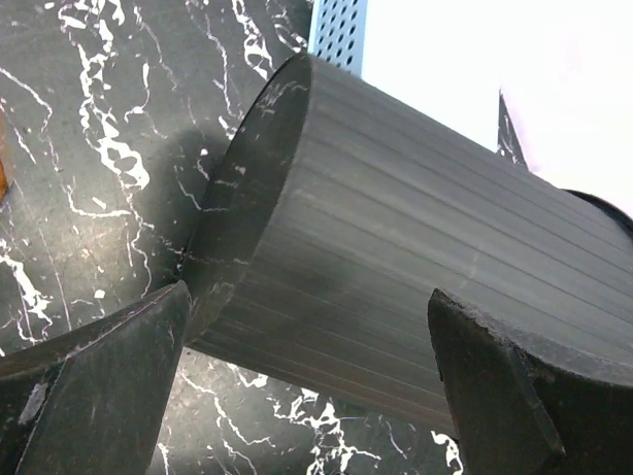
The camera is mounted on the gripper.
Q: Compute the depth of the spot at pixel (547,21) in camera coordinates. Round it.
A: 57 cm
Q: In terms of distance from the camera, by what margin does the spot at pixel (145,295) exceed the spot at pixel (121,452)? Round it.
A: 20 cm
Q: What depth would a depth sensor at the camera report for the spot at pixel (620,351)? Round it.
A: 24 cm
